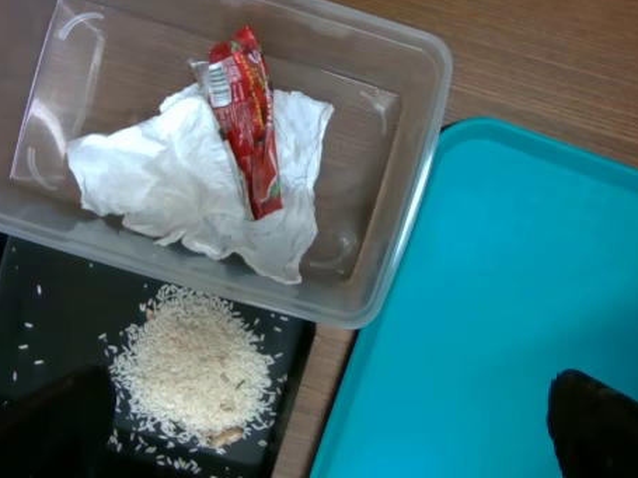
How far apart are the jaw tips and the black tray at pixel (18, 282)? Measure in cm. Answer in a sentence. -> Distance from the claw tips to the black tray at pixel (18, 282) is estimated at 37.2 centimetres.
